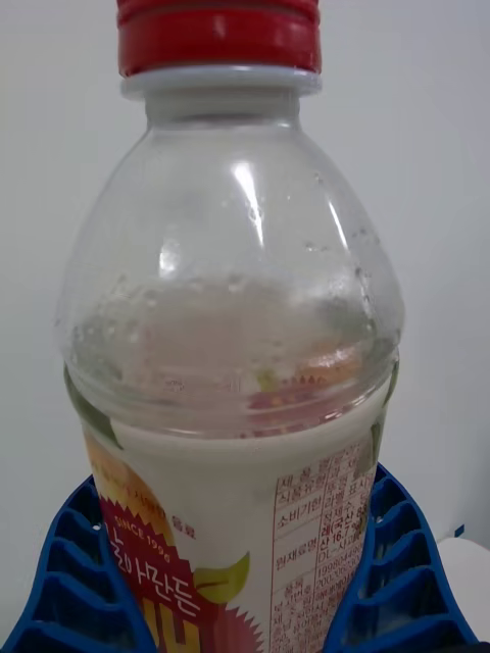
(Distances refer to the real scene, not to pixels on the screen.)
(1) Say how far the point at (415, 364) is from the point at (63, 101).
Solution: roughly 50.1 centimetres
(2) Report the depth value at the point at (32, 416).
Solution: roughly 29.8 centimetres
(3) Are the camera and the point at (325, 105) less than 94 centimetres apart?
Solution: yes
